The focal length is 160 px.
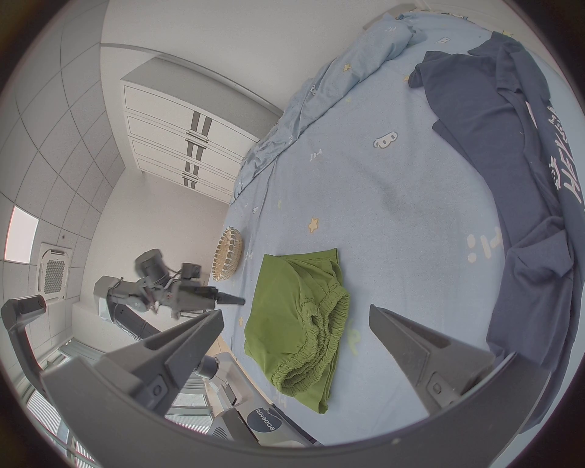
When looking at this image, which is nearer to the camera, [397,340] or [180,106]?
[397,340]

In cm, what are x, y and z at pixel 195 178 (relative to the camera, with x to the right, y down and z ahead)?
(-136.1, -80.5, 196.3)

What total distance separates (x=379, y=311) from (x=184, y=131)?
190.6cm

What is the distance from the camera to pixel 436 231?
0.152 metres

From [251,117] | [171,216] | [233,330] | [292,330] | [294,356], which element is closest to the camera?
[294,356]

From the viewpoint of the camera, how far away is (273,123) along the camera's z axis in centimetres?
140.6

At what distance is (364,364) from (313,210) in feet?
1.042

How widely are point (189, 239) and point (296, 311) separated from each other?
2879 millimetres

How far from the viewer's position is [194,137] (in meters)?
1.280

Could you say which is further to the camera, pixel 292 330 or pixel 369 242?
pixel 292 330

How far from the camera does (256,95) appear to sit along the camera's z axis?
4.160 feet

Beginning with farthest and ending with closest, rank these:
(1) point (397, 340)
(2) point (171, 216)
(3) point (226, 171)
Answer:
1. (2) point (171, 216)
2. (3) point (226, 171)
3. (1) point (397, 340)

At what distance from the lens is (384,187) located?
0.233m

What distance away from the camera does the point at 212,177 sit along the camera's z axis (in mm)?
1924

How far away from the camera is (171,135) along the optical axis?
1.240m

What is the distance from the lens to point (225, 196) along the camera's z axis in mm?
2400

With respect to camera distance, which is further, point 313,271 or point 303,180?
point 303,180

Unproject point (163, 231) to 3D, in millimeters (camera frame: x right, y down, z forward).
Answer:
(-2217, -58, 2273)

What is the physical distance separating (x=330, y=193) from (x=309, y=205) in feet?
0.228

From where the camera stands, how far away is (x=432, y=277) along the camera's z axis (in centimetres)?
14.2

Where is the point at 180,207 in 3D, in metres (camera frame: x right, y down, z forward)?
(-1.964, -0.484, 2.415)

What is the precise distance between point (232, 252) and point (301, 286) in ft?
1.403

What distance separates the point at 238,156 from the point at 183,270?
157.7 centimetres
